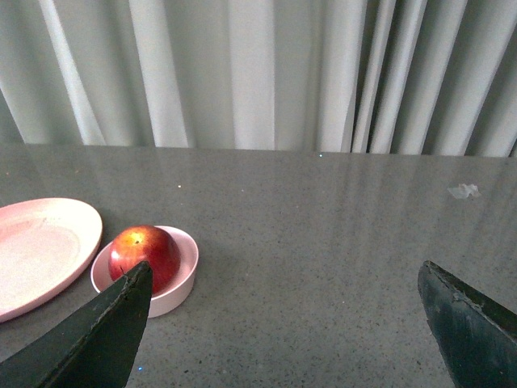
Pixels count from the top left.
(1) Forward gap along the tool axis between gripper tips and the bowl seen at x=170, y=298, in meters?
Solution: 0.170 meters
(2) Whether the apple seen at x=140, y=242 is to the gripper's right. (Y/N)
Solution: N
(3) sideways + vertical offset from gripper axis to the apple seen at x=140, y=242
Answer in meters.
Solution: left: 0.134 meters; down: 0.143 meters
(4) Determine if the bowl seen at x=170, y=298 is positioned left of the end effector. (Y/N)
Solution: Y
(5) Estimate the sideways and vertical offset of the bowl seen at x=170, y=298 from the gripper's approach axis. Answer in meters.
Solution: left: 0.105 meters; down: 0.199 meters
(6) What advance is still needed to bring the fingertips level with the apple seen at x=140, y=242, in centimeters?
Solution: 19.5 centimeters
